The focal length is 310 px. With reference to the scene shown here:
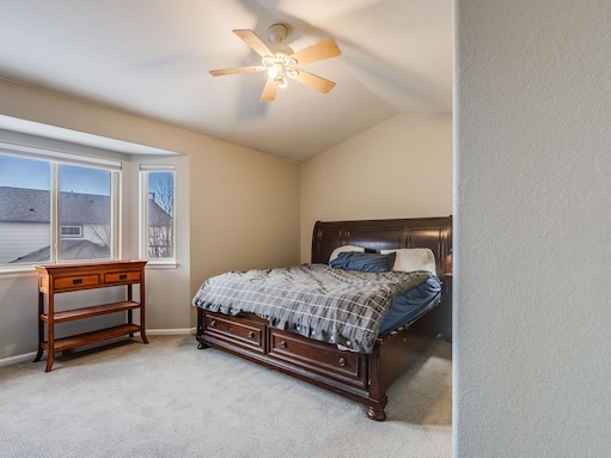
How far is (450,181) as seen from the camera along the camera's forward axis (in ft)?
14.3

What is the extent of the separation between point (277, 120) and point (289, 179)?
1.50 metres

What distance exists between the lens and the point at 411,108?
4.28 metres

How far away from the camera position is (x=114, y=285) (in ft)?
10.7

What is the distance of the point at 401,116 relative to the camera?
4.67 m

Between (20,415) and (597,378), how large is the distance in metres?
3.10

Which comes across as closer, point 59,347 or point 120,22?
point 120,22

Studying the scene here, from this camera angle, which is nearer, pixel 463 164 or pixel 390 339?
pixel 463 164

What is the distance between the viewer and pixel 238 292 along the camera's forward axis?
3.02m

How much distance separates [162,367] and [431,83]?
3.90m

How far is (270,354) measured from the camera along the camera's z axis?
110 inches

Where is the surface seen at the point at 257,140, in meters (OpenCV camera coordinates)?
(-0.69, -1.26, 4.45)

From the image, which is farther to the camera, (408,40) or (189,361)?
(189,361)

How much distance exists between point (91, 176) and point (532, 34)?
4270mm

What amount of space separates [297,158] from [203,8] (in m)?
3.28

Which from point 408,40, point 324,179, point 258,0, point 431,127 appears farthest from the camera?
point 324,179

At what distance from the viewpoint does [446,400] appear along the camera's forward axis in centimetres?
245

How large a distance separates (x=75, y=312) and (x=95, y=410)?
1357mm

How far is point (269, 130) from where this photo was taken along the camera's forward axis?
167 inches

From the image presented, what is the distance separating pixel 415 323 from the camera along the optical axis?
289cm

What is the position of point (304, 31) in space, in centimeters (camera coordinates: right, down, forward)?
(-2, -154, 246)

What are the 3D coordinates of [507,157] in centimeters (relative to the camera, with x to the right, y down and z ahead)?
(47, -17, 77)

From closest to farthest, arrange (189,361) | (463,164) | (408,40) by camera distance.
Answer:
1. (463,164)
2. (408,40)
3. (189,361)
